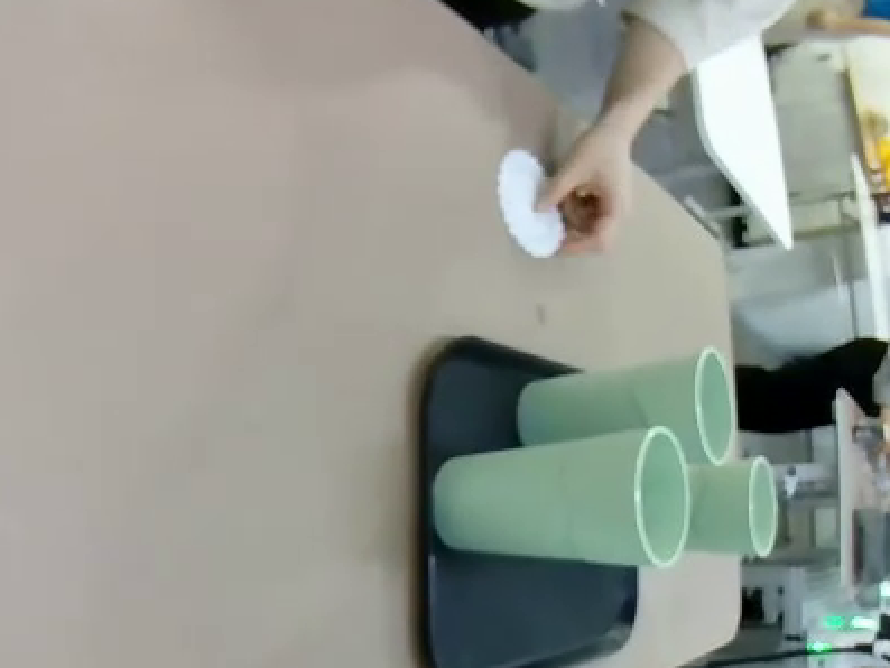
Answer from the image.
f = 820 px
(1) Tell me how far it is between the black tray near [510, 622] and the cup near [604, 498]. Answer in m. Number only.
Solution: 0.20
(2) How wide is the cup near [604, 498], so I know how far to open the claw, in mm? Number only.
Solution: 71
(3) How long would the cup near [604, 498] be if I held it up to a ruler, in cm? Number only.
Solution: 17
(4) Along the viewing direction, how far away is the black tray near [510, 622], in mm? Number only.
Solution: 630
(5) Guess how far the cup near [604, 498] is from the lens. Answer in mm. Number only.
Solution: 474
